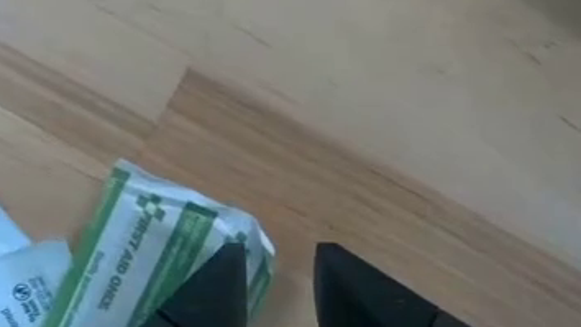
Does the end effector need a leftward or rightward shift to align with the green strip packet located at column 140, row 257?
Left
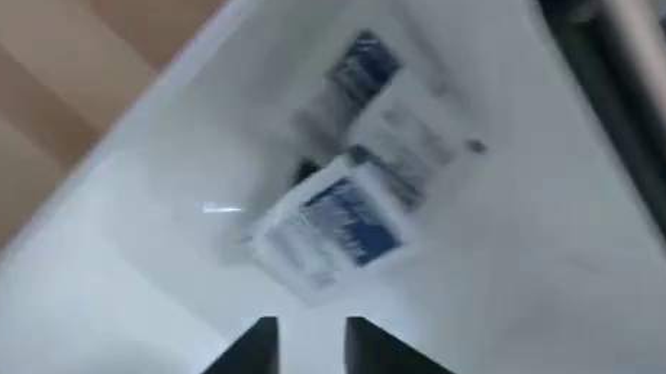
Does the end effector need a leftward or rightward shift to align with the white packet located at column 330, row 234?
Right
